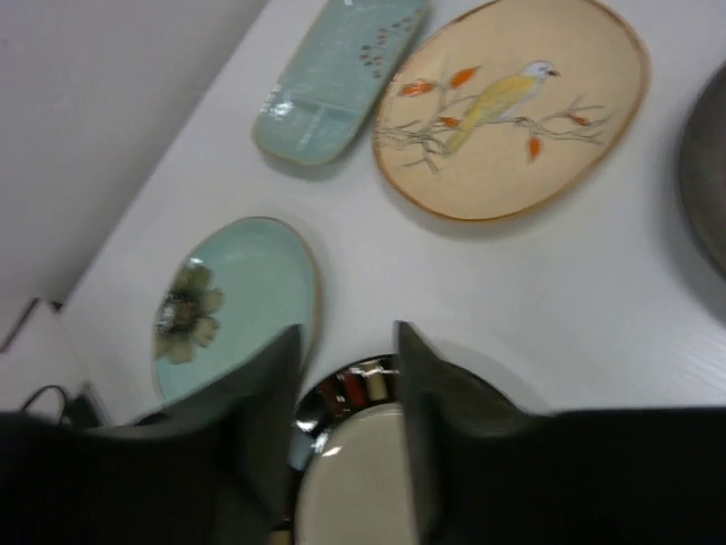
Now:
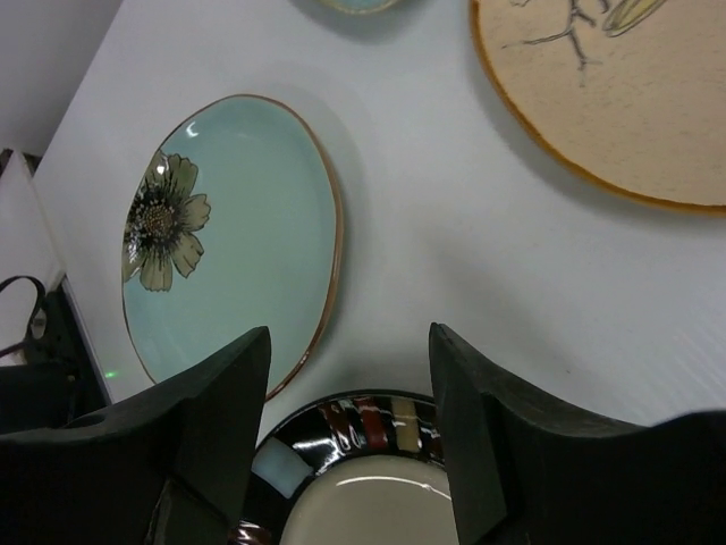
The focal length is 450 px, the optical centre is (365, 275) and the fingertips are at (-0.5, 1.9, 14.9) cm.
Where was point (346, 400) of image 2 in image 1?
[334, 377]
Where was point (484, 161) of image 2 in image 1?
[397, 227]
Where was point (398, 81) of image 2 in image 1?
[342, 197]
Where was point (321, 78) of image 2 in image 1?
[296, 205]
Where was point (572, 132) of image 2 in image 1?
[435, 200]
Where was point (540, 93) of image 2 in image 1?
[417, 186]
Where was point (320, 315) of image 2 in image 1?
[308, 347]
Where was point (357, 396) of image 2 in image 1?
[341, 371]
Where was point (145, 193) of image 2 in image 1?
[173, 294]
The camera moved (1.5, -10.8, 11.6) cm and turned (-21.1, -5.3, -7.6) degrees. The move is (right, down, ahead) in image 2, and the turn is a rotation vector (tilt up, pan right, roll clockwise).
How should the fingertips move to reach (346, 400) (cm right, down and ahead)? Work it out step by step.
In image 1: (334, 377)
Lens distortion: small
With the camera's turn undone = (334, 377) rotated by (21.1, 5.3, 7.6) degrees = (374, 207)
Shift in y = 207 - 400 = -193 px
Pixels from centre = 207 - 275 = -68 px
Depth = (focal length * move down - pixels from centre * move ahead) / shift = (450 * (-10.8) - (-68) * 11.6) / (-193) = (-4860 - (-788.8)) / (-193) = -4071.2 / (-193) = 21.1 cm
Right of the camera = (x - centre x) * depth / focal length = (346 - 365) * 21.1 / 450 = -0.9 cm
Down from the camera = (y - centre y) * depth / focal length = (400 - 275) * 21.1 / 450 = 5.9 cm
From the fingertips = (right, down, depth) - fingertips = (-0.9, 5.9, 21.1) - (-0.5, 1.9, 14.9) = (-0.4, 4.0, 6.2) cm
If I closed now, would that point be between the fingertips? no
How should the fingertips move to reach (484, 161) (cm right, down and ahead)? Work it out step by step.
In image 1: (397, 227)
Lens distortion: small
With the camera's turn undone = (397, 227) rotated by (21.1, 5.3, 7.6) degrees = (465, 51)
Shift in y = 51 - 161 = -110 px
Pixels from centre = 51 - 275 = -224 px
Depth = (focal length * move down - pixels from centre * move ahead) / shift = (450 * (-10.8) - (-224) * 11.6) / (-110) = (-4860 - (-2598.4)) / (-110) = -2261.6 / (-110) = 20.6 cm
Right of the camera = (x - centre x) * depth / focal length = (484 - 365) * 20.6 / 450 = 5.4 cm
Down from the camera = (y - centre y) * depth / focal length = (161 - 275) * 20.6 / 450 = -5.2 cm
From the fingertips = (right, down, depth) - fingertips = (5.4, -5.2, 20.6) - (-0.5, 1.9, 14.9) = (5.9, -7.1, 5.7) cm
If I closed now, would that point be between the fingertips? no
